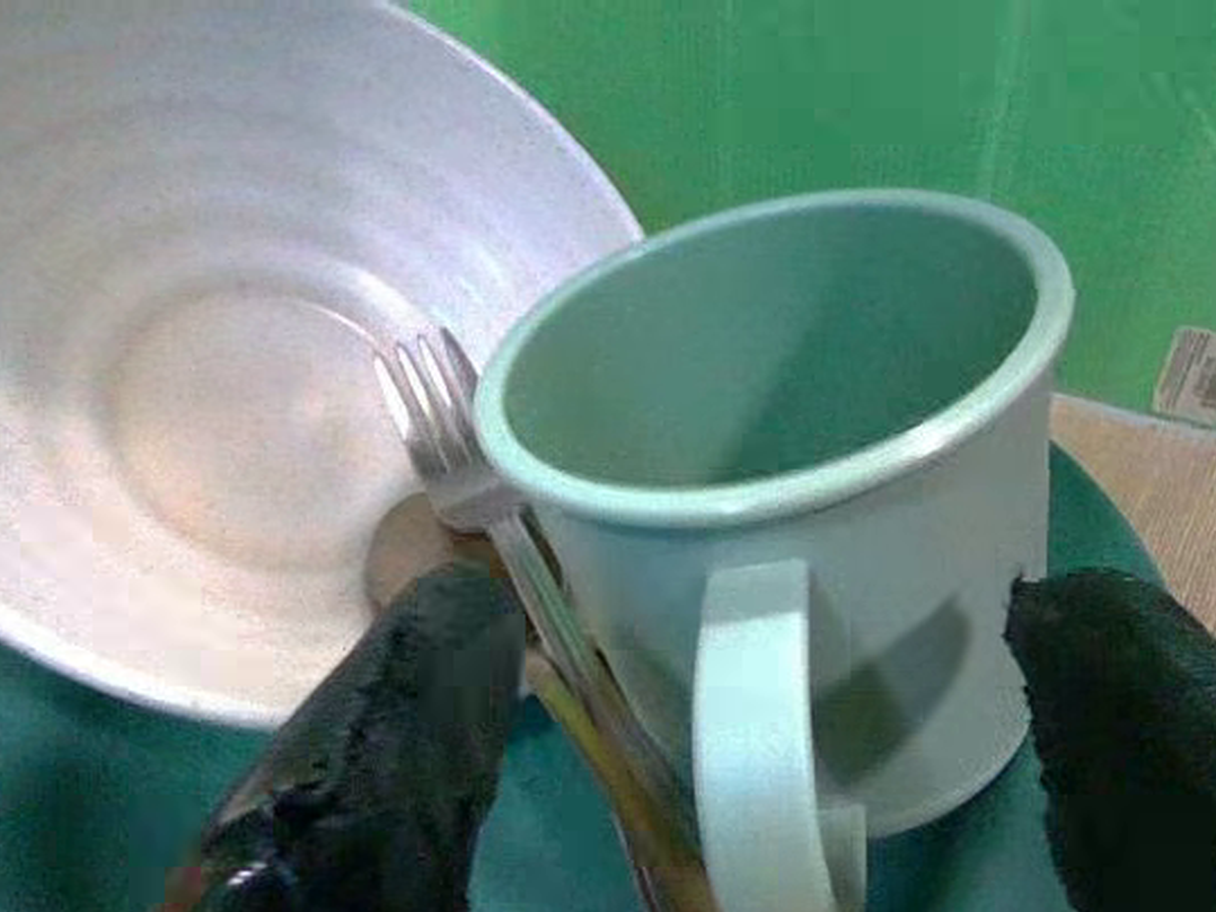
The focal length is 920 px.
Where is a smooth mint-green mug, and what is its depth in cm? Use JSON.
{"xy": [768, 427], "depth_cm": 17.6}
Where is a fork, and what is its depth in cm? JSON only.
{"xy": [427, 389], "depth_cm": 20.7}
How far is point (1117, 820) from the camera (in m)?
0.078
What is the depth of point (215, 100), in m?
0.189
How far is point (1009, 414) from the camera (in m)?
0.111
